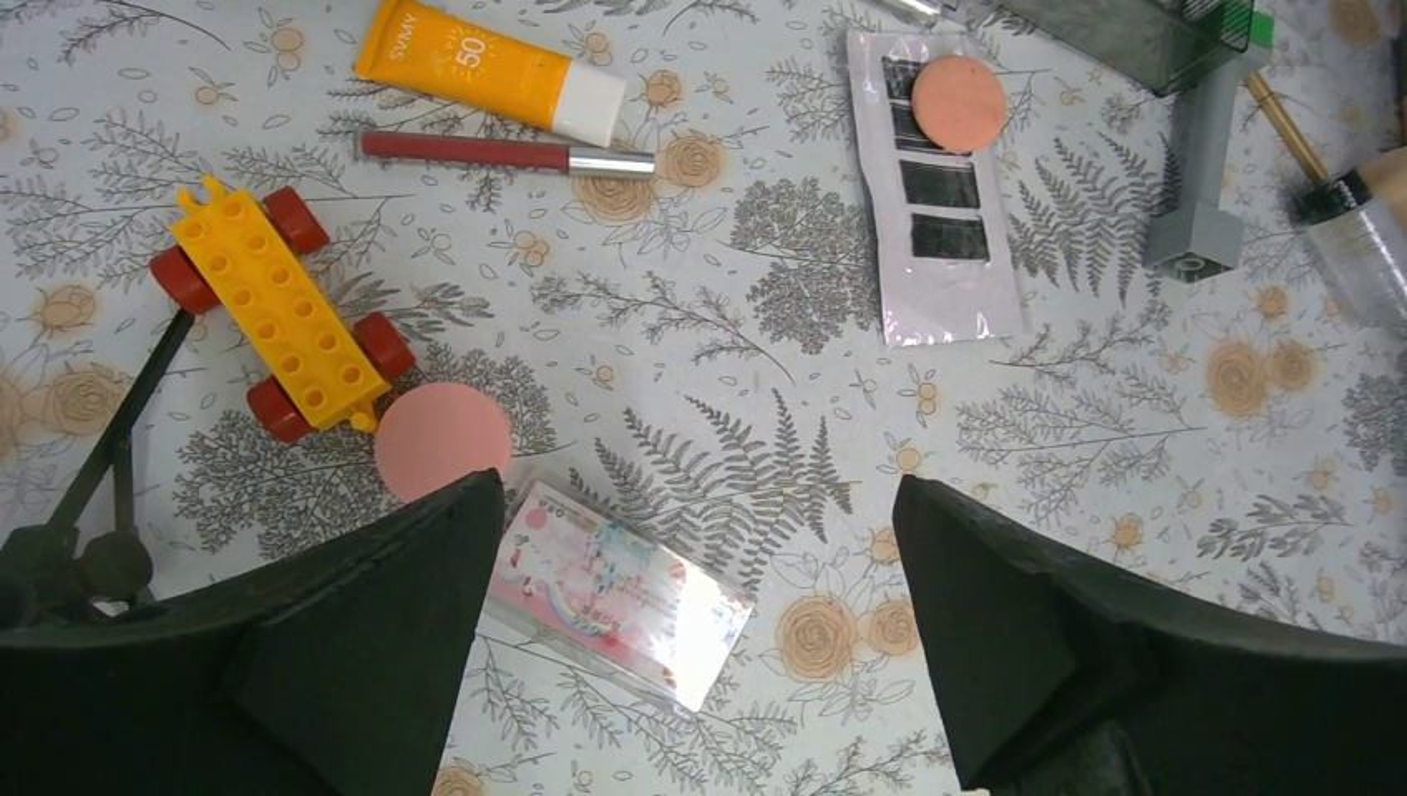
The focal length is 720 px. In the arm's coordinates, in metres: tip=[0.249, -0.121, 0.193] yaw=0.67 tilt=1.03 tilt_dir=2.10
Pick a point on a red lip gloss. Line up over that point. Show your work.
Red lip gloss: pixel (498, 153)
Going straight down, the gripper lands at: (613, 502)
Gap right in the picture ≈ -0.056 m
Gap up in the picture ≈ 0.155 m
Picture right, in the arm's axes = (cos(yaw), sin(yaw)) = (cos(0.67), sin(0.67)) = (0.784, 0.621)
Picture up, in the arm's axes = (-sin(yaw), cos(yaw)) = (-0.621, 0.784)
Move = gap right × picture right + gap up × picture up = -0.056 × (0.784, 0.621) + 0.155 × (-0.621, 0.784) = (-0.140, 0.087) m
Goal = tip + move = (0.249, -0.121) + (-0.140, 0.087) = (0.109, -0.034) m
Distance to move = √((-0.140)² + 0.087²) = 0.165 m
Lined up before the move (within 0.02 m)? 0.165 ≥ 0.02, so no
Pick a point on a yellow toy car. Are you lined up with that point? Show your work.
Yellow toy car: pixel (282, 315)
Going straight down, the gripper lands at: (613, 502)
Gap right in the picture ≈ -0.134 m
Gap up in the picture ≈ 0.071 m
Picture right, in the arm's axes = (cos(yaw), sin(yaw)) = (cos(0.67), sin(0.67)) = (0.784, 0.621)
Picture up, in the arm's axes = (-sin(yaw), cos(yaw)) = (-0.621, 0.784)
Move = gap right × picture right + gap up × picture up = -0.134 × (0.784, 0.621) + 0.071 × (-0.621, 0.784) = (-0.149, -0.028) m
Goal = tip + move = (0.249, -0.121) + (-0.149, -0.028) = (0.100, -0.149) m
Distance to move = √((-0.149)² + (-0.028)²) = 0.152 m
Lined up (within 0.02 m)? 0.152 ≥ 0.02, so no
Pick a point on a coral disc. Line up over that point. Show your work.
Coral disc: pixel (442, 440)
Going straight down, the gripper lands at: (613, 502)
Gap right in the picture ≈ -0.073 m
Gap up in the picture ≈ 0.025 m
Picture right, in the arm's axes = (cos(yaw), sin(yaw)) = (cos(0.67), sin(0.67)) = (0.784, 0.621)
Picture up, in the arm's axes = (-sin(yaw), cos(yaw)) = (-0.621, 0.784)
Move = gap right × picture right + gap up × picture up = -0.073 × (0.784, 0.621) + 0.025 × (-0.621, 0.784) = (-0.073, -0.026) m
Goal = tip + move = (0.249, -0.121) + (-0.073, -0.026) = (0.176, -0.147) m
Distance to move = √((-0.073)² + (-0.026)²) = 0.077 m
Lined up before the move (within 0.02 m)? 0.077 ≥ 0.02, so no
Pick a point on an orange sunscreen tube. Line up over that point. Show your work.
Orange sunscreen tube: pixel (481, 67)
Going straight down, the gripper lands at: (613, 502)
Gap right in the picture ≈ -0.064 m
Gap up in the picture ≈ 0.191 m
Picture right, in the arm's axes = (cos(yaw), sin(yaw)) = (cos(0.67), sin(0.67)) = (0.784, 0.621)
Picture up, in the arm's axes = (-sin(yaw), cos(yaw)) = (-0.621, 0.784)
Move = gap right × picture right + gap up × picture up = -0.064 × (0.784, 0.621) + 0.191 × (-0.621, 0.784) = (-0.169, 0.110) m
Goal = tip + move = (0.249, -0.121) + (-0.169, 0.110) = (0.080, -0.011) m
Distance to move = √((-0.169)² + 0.110²) = 0.202 m
Lined up before the move (within 0.02 m)? 0.202 ≥ 0.02, so no
